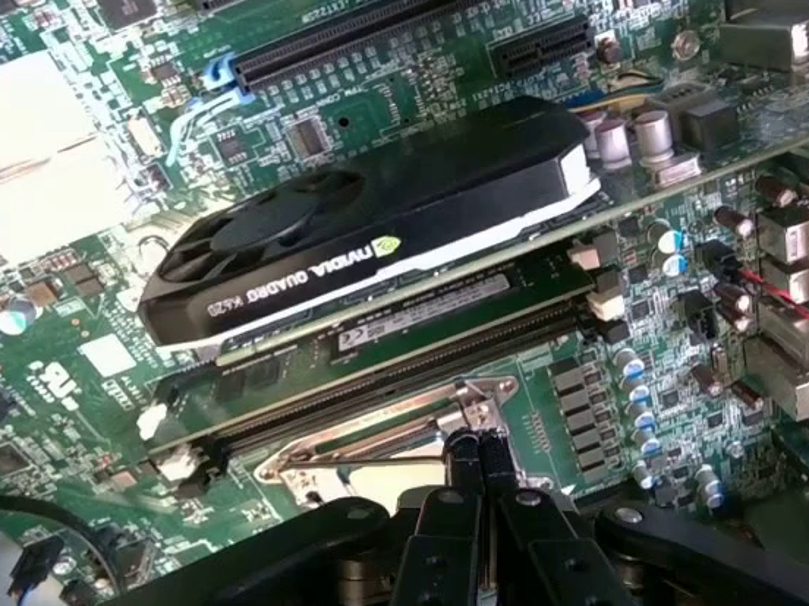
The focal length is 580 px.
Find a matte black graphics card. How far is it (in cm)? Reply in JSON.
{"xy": [440, 195], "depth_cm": 10.0}
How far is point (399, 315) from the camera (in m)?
0.173
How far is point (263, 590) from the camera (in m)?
0.082
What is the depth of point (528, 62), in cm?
14.9
